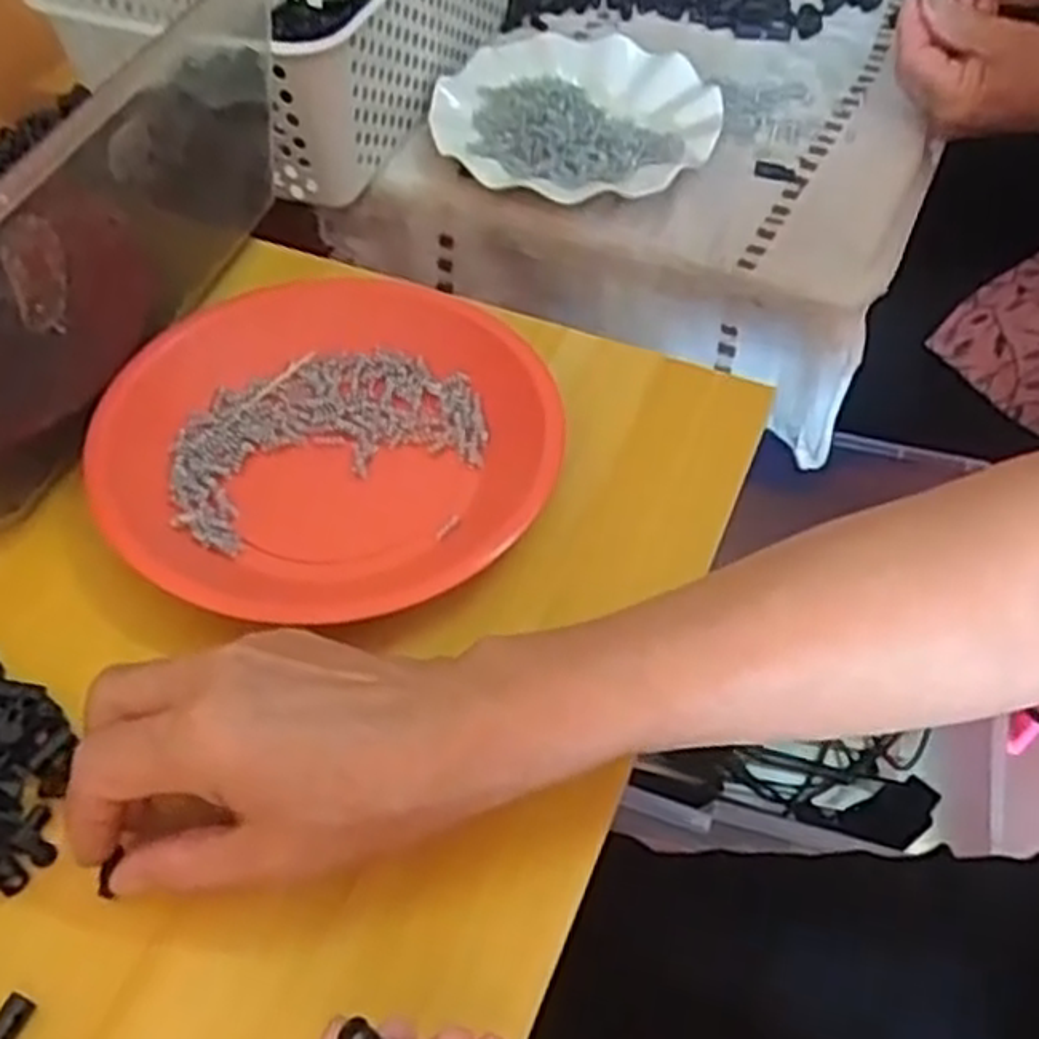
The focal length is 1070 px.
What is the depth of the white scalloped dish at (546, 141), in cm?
69.8
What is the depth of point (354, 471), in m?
0.452
